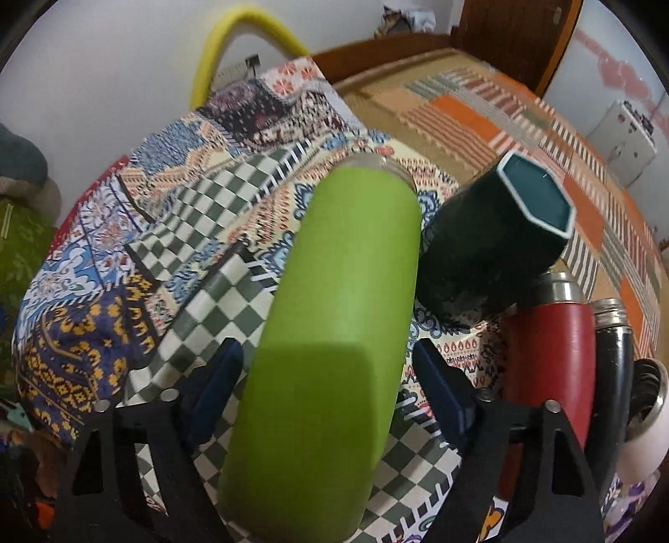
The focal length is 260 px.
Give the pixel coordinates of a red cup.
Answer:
[548,347]

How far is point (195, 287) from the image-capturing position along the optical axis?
0.455 ft

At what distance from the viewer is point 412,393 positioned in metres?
0.13

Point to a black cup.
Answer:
(613, 368)

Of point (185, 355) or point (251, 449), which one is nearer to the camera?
point (251, 449)

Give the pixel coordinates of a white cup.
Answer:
[644,426]

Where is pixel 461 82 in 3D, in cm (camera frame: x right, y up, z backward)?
(41.8, 60.8, -55.1)

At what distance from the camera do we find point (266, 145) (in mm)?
337

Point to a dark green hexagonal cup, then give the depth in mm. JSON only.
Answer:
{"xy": [502, 247], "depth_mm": 85}

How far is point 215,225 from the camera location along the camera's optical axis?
20.4cm

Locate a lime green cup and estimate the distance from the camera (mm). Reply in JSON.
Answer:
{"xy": [335, 318], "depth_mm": 86}

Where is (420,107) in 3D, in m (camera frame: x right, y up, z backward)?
(0.223, 0.404, -0.488)

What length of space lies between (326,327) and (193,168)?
31.1 cm

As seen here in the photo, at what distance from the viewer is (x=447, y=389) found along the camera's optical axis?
75 millimetres

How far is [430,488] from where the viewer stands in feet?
0.35

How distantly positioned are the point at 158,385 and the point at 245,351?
0.188ft

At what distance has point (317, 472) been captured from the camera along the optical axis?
65 millimetres

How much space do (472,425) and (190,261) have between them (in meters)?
0.18

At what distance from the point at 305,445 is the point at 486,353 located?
0.413ft

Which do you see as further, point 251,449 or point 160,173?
point 160,173

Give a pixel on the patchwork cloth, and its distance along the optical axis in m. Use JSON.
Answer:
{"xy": [213, 270], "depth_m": 0.141}

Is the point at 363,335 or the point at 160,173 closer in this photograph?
the point at 363,335

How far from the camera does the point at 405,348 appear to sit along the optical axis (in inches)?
3.82
